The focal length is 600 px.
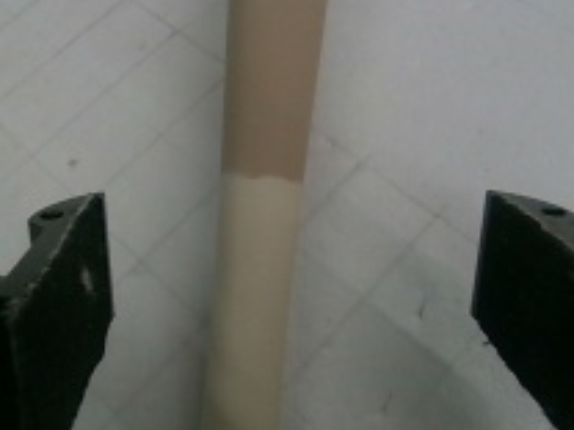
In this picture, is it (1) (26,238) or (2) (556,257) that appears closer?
(2) (556,257)

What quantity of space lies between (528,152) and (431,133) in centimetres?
2.0

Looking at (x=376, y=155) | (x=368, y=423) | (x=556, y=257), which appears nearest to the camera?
(x=556, y=257)

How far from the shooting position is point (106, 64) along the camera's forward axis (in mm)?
146

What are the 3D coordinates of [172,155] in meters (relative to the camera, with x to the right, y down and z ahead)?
(-0.026, -0.013, 0.134)

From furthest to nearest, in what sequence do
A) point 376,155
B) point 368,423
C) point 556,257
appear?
point 376,155
point 368,423
point 556,257

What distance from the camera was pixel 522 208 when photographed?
0.084m

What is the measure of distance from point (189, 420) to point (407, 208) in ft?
0.199

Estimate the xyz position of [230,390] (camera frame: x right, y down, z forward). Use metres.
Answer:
(-0.009, 0.026, 0.090)

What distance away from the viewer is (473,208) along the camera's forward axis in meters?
0.126

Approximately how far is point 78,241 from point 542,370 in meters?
0.064

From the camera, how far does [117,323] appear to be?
0.118m

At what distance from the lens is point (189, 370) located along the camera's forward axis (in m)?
0.114

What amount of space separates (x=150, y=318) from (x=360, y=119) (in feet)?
0.207

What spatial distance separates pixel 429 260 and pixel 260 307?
0.042 meters

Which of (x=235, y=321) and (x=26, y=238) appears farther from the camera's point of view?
(x=26, y=238)

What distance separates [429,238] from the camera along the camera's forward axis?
124 mm

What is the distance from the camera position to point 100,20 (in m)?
0.152

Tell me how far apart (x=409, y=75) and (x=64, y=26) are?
89mm

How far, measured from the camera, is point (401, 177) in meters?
0.130

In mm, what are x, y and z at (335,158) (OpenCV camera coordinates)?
(10, -12, 132)

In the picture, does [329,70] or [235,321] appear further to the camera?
[329,70]

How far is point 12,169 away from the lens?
134 mm
